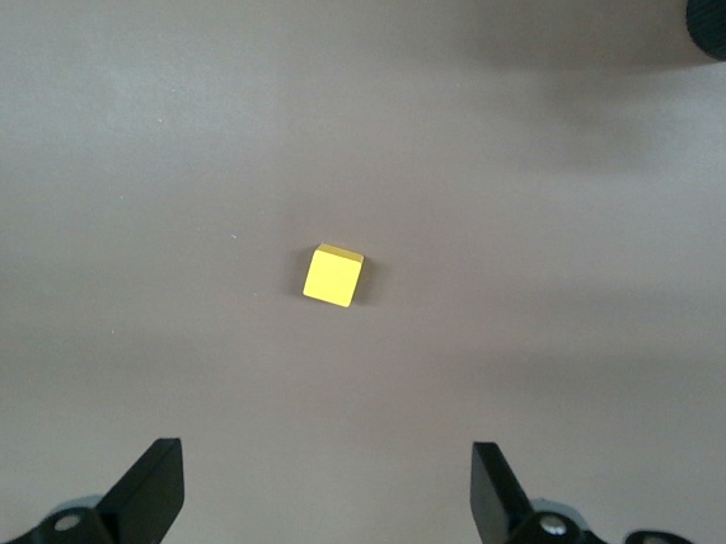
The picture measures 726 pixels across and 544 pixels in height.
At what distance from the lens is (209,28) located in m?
0.504

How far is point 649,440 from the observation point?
1.871 feet

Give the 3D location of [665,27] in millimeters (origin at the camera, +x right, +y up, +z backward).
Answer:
(300, 242, -483)

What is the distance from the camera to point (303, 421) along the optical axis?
58.8 cm

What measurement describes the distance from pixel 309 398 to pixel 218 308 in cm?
15.0

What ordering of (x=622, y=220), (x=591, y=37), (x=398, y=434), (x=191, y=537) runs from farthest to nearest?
1. (x=191, y=537)
2. (x=398, y=434)
3. (x=622, y=220)
4. (x=591, y=37)

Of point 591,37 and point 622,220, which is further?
point 622,220

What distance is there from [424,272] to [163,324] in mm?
307

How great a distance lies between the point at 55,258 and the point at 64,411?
0.192m

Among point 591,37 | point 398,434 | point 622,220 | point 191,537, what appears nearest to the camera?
point 591,37

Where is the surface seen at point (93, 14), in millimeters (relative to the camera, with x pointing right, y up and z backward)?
(-279, 267, -507)

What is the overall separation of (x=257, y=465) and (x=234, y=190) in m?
0.335

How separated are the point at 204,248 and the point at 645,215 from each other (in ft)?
1.576

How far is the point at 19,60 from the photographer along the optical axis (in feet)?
1.705

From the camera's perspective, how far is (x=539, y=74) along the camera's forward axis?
1.631 feet

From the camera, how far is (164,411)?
59.4 centimetres

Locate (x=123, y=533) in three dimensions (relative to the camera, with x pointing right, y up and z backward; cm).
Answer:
(-5.6, -6.1, -11.4)

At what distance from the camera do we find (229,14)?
1.642ft

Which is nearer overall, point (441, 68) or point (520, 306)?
point (441, 68)

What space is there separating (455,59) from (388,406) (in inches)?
15.27

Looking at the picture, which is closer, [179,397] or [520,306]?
[520,306]

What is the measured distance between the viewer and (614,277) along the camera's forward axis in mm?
534

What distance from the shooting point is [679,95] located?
19.48 inches
